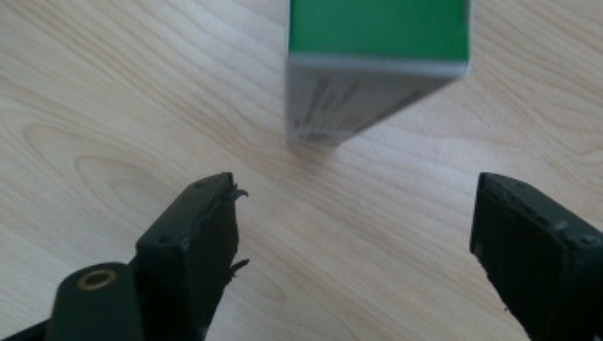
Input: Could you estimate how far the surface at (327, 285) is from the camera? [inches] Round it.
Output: 8 inches
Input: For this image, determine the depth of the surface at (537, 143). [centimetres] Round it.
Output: 20 centimetres
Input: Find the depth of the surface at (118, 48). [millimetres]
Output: 198 millimetres
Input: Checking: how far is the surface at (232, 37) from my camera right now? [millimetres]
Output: 197 millimetres
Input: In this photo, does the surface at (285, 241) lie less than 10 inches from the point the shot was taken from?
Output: yes
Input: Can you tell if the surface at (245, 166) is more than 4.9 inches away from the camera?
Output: yes
